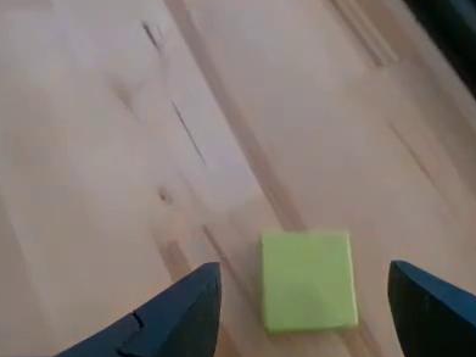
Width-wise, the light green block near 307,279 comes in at 3.0 cm.
